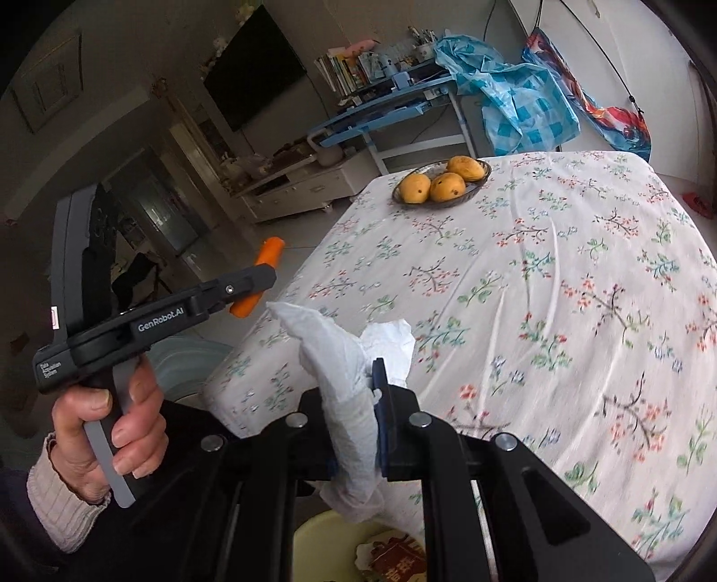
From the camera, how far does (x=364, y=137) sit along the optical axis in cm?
141.2

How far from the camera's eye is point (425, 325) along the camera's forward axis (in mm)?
214

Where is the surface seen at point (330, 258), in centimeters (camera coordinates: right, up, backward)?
(-3.7, 5.6, -36.2)

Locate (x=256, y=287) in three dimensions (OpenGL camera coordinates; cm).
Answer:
(-6.9, 0.9, -17.9)

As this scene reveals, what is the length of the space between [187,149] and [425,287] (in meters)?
4.130

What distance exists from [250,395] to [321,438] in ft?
0.625

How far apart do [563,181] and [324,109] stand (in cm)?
184.2

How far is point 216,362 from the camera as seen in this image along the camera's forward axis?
22.79 inches

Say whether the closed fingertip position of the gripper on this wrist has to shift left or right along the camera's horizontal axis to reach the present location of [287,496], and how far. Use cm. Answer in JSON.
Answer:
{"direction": "left", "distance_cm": 1.8}

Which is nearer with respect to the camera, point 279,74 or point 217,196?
point 279,74

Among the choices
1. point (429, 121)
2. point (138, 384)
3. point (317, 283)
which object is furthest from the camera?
point (429, 121)

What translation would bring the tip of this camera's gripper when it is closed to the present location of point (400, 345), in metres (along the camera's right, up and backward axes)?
(0.022, 0.012, -0.018)

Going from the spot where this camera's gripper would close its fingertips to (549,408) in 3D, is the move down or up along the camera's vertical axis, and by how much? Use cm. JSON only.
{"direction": "down", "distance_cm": 2.4}

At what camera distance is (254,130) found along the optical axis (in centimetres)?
206.0

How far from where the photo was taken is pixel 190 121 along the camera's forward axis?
92.66 inches

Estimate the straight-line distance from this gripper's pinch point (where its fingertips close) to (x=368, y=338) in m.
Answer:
0.025

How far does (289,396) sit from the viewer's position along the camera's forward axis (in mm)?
217

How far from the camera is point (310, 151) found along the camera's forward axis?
5.123 ft

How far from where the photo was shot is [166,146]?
2965 mm

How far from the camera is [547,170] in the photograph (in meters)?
0.284

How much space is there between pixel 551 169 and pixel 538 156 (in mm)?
59

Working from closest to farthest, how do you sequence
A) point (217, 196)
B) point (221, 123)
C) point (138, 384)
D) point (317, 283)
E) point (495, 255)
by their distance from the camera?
point (138, 384)
point (495, 255)
point (317, 283)
point (221, 123)
point (217, 196)

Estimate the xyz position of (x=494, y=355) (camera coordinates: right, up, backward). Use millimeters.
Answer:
(90, -36, -165)

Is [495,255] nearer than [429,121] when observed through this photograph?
Yes

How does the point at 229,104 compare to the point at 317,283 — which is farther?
the point at 229,104

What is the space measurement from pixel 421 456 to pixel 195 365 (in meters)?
0.606

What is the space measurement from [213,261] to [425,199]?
287.6cm
